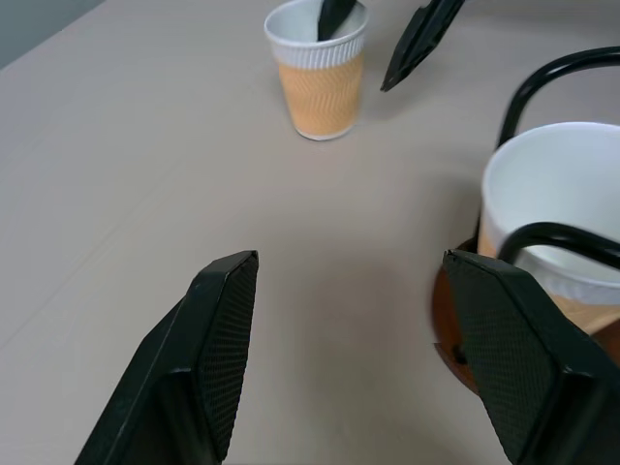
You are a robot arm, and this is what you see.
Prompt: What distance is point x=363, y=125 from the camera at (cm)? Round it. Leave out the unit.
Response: 32

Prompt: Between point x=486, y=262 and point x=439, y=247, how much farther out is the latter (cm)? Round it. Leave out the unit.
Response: 15

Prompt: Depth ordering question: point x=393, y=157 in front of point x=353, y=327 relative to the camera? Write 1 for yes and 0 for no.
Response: 0

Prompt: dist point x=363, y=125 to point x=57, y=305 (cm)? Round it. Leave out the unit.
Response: 26

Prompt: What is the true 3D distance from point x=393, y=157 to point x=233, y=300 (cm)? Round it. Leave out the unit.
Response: 24

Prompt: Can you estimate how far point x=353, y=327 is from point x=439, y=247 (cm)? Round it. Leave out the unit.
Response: 8

